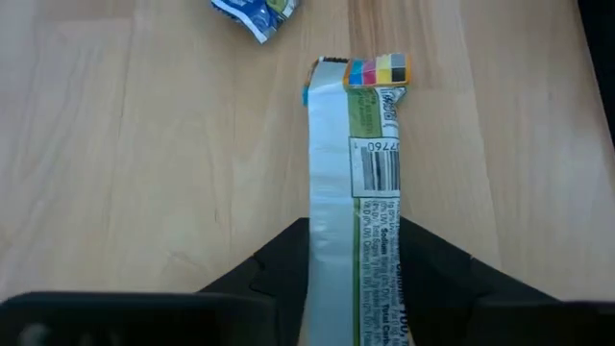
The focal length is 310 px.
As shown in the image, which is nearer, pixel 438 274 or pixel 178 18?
pixel 438 274

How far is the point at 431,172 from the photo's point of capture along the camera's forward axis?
0.357ft

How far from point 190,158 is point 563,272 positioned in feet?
0.44

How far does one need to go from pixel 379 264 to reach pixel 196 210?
0.220ft

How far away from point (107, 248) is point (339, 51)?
0.372 ft

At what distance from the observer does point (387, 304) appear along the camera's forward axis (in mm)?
82

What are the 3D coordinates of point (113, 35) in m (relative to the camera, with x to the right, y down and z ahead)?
(-0.083, -0.060, 0.130)

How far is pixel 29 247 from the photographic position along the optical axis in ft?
0.37

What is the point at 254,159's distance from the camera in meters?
0.11

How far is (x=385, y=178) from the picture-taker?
0.286 ft

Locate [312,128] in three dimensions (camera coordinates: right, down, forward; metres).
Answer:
(0.001, -0.014, 0.091)

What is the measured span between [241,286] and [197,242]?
0.185 feet

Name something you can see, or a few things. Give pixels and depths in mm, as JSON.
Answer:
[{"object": "green-wrapped granola bar", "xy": [358, 183], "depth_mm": 88}]

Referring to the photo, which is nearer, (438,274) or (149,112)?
(438,274)

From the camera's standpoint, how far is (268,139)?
0.12 meters

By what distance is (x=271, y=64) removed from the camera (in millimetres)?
121

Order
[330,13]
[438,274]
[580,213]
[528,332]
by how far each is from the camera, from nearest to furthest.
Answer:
[528,332], [438,274], [580,213], [330,13]

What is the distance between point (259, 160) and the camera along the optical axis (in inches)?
4.48
